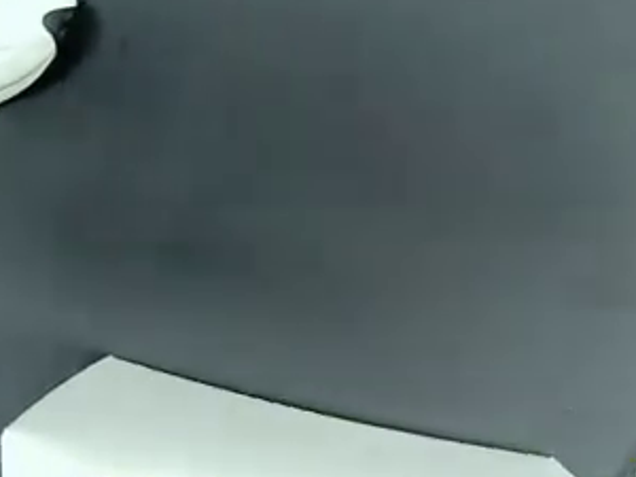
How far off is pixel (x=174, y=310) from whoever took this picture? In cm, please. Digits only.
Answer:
30.1
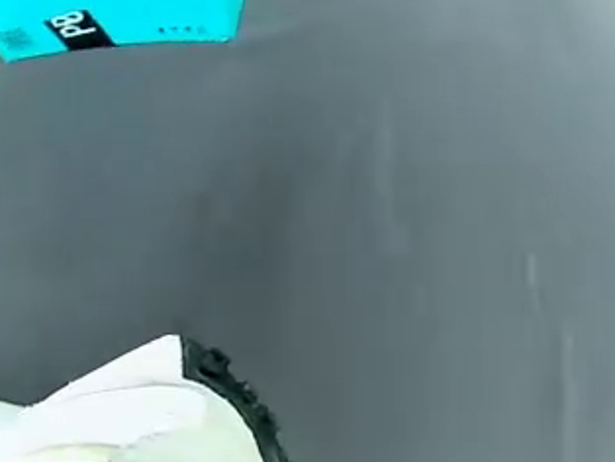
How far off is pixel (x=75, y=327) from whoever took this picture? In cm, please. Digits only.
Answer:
31.9
